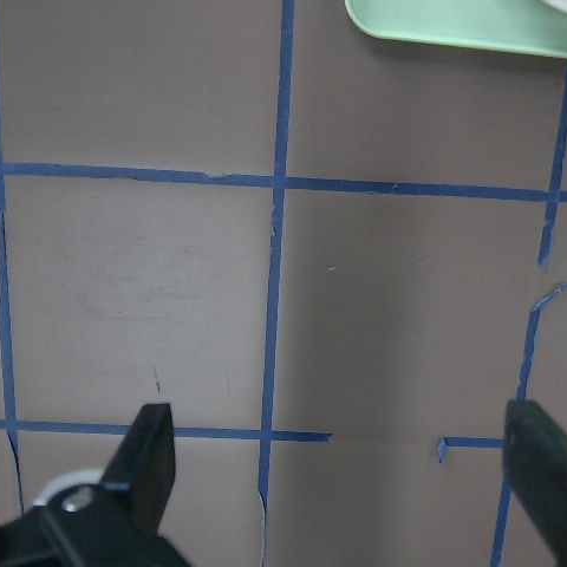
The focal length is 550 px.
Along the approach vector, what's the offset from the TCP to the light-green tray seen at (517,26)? About 33.7 cm, forward only.
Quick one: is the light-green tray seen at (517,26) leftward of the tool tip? no
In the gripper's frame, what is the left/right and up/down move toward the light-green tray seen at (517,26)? Move 16.0 cm to the right and 18.2 cm up.
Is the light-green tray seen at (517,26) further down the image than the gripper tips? No.
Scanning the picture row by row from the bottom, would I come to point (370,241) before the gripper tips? No.
